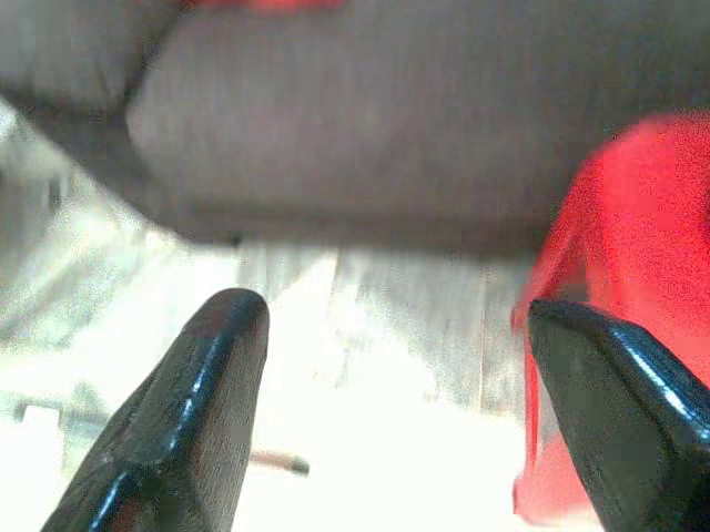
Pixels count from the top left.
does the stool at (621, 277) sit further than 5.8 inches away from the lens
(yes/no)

Yes

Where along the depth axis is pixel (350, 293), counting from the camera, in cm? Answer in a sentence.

In this image, the depth of pixel (350, 293) is roughly 86.6 centimetres.

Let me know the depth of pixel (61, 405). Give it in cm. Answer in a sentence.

Pixel (61, 405) sits 90.3 centimetres from the camera.

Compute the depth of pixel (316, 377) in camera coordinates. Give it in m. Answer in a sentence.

Along the camera's viewing axis, pixel (316, 377) is 0.797 metres out.

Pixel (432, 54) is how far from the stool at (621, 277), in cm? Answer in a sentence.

The direct distance between the stool at (621, 277) and pixel (432, 54) works out to 31.1 centimetres.

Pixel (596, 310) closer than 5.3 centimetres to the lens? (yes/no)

No

